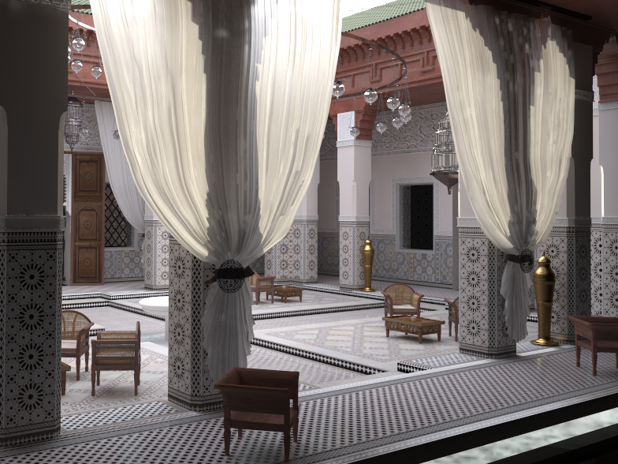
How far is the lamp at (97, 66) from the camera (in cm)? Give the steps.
Edge pixels: (96, 38), (91, 74)
True span ~ 26.6 cm
Span in the image = sqrt((96 - 91)**2 + (74 - 38)**2) = 36 px
Focal length ~ 700 px
Depth = focal length * true span / span in the image = 700 * 26.6 / 36 = 517.2 cm
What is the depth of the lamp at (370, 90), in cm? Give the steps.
Edge pixels: (370, 46), (370, 104)
True span ~ 33.5 cm
Span in the image = 104 - 46 = 58 px
Depth = focal length * true span / span in the image = 700 * 33.5 / 58 = 404.3 cm
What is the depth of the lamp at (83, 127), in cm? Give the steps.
Edge pixels: (83, 96), (87, 136)
True span ~ 34.5 cm
Span in the image = sqrt((87 - 83)**2 + (136 - 96)**2) = 40 px
Depth = focal length * true span / span in the image = 700 * 34.5 / 40 = 603.8 cm
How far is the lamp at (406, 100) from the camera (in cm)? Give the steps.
Edge pixels: (405, 72), (407, 122)
True span ~ 34.6 cm
Span in the image = sqrt((407 - 405)**2 + (122 - 72)**2) = 50 px
Depth = focal length * true span / span in the image = 700 * 34.6 / 50 = 484.4 cm
